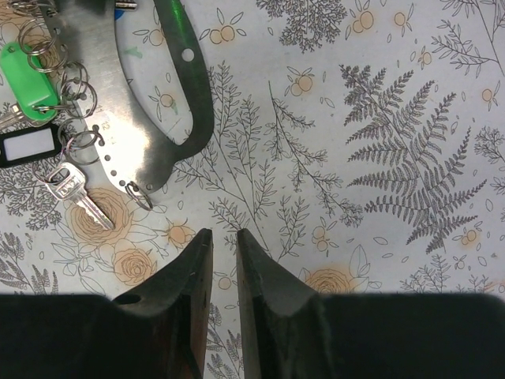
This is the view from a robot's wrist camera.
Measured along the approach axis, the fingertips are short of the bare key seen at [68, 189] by 0.06 m.
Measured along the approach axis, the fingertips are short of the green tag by 0.10 m.
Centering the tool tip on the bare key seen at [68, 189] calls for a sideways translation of 0.10 m left.
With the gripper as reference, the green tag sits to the left.
